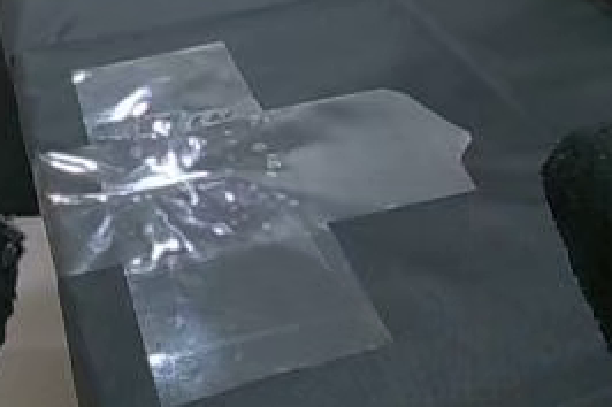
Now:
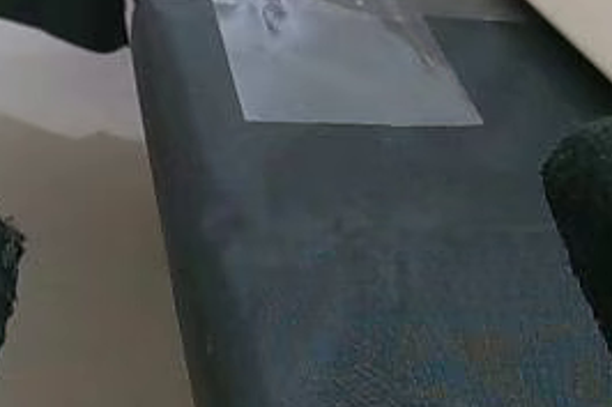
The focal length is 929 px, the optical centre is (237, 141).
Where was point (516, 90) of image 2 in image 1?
[423, 293]
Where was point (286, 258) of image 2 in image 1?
out of view
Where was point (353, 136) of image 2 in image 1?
[264, 398]
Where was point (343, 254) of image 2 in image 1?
out of view
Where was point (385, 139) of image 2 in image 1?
[295, 392]
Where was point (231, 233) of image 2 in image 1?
out of view
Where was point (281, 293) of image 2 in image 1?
out of view
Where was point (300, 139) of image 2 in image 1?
out of view
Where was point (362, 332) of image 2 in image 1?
out of view
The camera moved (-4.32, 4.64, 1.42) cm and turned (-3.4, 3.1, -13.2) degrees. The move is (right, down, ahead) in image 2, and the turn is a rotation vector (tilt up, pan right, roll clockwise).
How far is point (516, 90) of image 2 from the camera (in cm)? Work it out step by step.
Same point in image 1: (423, 293)
Lens distortion: small
Without the rotation = (423, 293) rotated by (3.4, -3.1, 13.2) degrees = (338, 268)
Disparity in x = 338 − 516 = -178 px
Pixels from centre = 338 − 237 = 101 px
Depth = (focal length × move right − pixels from centre × move ahead) / disparity = (929 × (-4.32) − 101 × 1.42) / (-178) = (-4013.28 − 143.42) / (-178) = -4156.7 / (-178) = 23.4 cm
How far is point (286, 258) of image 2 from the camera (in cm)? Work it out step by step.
Same point in image 1: out of view, so can't triangulate
Depth by eye ≈ 17.4 cm
